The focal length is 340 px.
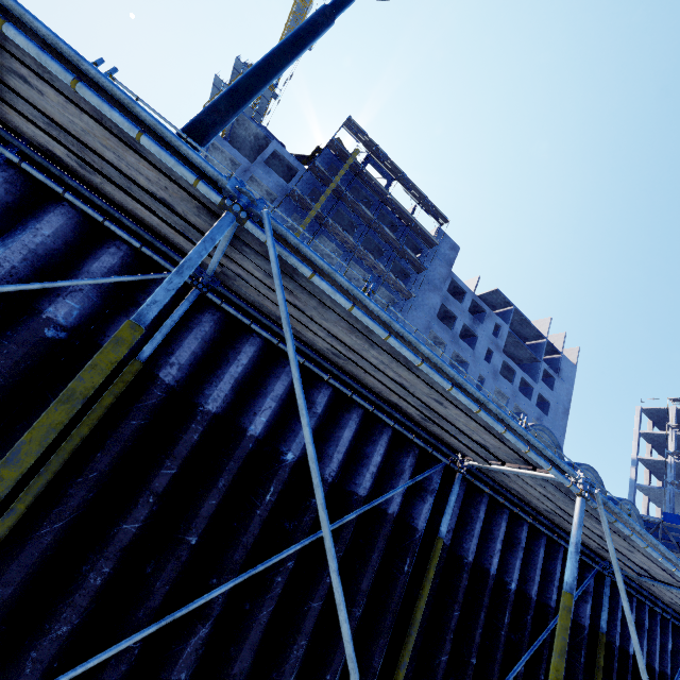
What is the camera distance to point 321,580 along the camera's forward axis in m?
3.55

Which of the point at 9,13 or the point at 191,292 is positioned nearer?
the point at 9,13

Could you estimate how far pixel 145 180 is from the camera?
253 centimetres

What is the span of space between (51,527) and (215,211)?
8.86 feet

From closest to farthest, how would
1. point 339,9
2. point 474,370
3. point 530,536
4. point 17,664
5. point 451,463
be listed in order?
point 17,664 < point 451,463 < point 530,536 < point 339,9 < point 474,370

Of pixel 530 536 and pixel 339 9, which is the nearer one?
pixel 530 536

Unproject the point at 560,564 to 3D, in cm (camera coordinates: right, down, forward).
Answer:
(355, 362, 548)

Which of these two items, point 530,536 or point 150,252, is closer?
point 150,252

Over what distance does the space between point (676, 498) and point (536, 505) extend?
60660 mm

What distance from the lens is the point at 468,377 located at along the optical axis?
131ft

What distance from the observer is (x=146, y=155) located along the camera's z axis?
2268 mm

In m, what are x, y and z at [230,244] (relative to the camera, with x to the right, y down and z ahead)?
(-0.87, -0.75, 2.70)

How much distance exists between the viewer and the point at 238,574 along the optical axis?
3199 mm

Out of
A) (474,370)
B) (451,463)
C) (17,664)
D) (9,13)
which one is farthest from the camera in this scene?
(474,370)

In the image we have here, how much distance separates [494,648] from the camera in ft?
15.0

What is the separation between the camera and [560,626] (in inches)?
112

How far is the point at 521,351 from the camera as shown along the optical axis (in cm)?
4809

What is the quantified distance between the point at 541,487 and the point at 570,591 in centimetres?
134

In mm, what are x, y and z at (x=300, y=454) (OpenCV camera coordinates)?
(-433, 1242, 3697)

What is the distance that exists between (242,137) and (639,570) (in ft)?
129

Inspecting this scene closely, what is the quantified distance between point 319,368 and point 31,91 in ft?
10.6

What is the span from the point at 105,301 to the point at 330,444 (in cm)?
270

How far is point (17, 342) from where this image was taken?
8.81 ft
